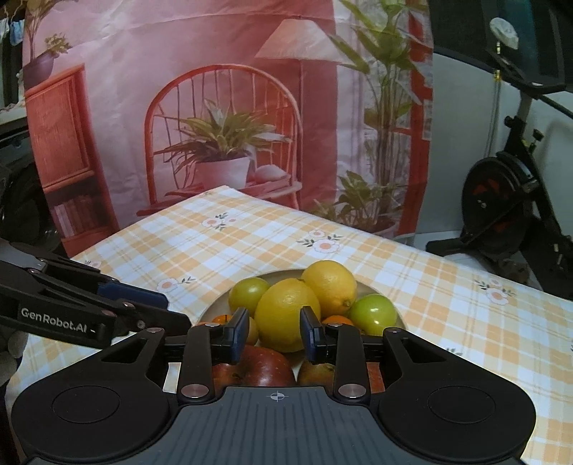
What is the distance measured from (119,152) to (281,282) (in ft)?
1.90

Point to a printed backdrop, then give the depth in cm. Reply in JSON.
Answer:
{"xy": [215, 107], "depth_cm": 57.2}

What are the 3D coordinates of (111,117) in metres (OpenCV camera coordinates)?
(-0.397, -0.323, 0.503)

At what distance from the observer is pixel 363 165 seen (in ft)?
2.50

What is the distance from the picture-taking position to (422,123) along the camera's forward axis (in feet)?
2.39

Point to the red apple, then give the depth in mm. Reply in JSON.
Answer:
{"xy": [265, 365], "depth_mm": 161}

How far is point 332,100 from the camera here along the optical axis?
0.64 metres

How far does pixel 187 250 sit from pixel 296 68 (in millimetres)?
528

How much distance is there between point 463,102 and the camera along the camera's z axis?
0.95 metres

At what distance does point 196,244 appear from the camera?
415mm

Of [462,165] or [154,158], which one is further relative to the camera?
[462,165]

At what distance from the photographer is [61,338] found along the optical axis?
8.8 centimetres

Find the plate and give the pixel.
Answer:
(283, 275)

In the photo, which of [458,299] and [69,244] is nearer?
[458,299]

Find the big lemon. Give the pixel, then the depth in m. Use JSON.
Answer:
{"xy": [287, 318], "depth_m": 0.207}

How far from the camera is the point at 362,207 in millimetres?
837

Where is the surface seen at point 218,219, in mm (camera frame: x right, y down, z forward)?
(-104, -57, 486)

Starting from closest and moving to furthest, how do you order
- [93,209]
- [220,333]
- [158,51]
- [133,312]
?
[220,333] → [133,312] → [158,51] → [93,209]

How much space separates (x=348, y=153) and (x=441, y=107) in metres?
0.78

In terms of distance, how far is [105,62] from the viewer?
420 mm

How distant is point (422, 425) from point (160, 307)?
7.86 inches
